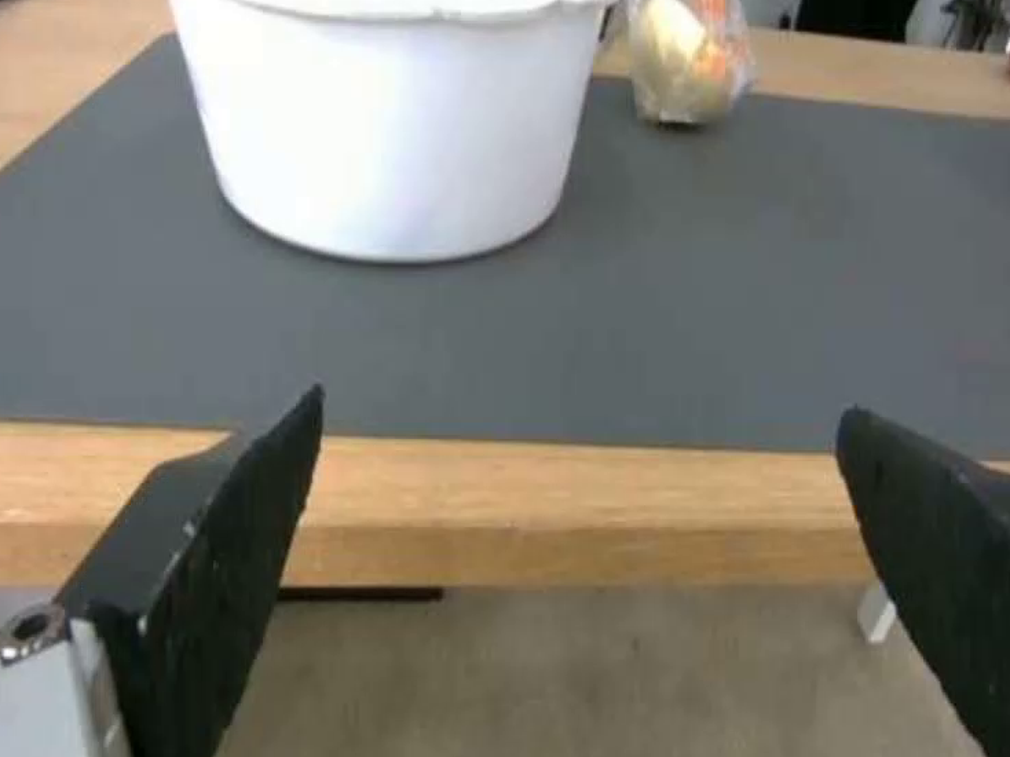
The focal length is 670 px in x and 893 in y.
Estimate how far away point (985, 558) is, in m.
0.09
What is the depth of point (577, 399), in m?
0.27
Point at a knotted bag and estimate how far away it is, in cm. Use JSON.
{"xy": [685, 36], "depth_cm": 45.5}
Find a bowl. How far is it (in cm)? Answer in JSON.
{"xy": [391, 86], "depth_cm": 26.1}
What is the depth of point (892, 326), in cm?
33.0
